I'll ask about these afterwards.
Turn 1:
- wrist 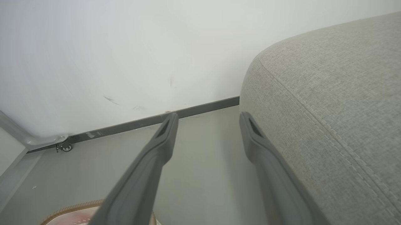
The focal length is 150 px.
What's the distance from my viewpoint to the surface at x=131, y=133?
74 centimeters
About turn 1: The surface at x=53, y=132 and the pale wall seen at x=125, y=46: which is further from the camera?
the surface at x=53, y=132
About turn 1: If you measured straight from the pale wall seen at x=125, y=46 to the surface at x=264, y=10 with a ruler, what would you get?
46 centimeters
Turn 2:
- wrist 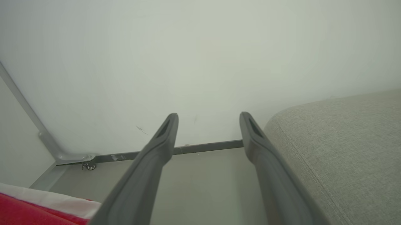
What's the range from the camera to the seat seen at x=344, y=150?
23 centimeters
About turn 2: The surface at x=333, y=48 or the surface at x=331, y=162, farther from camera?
the surface at x=333, y=48
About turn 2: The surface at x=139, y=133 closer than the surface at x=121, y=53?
no
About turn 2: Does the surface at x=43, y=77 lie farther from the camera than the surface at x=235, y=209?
yes
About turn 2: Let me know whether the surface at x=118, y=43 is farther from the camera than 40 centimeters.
yes
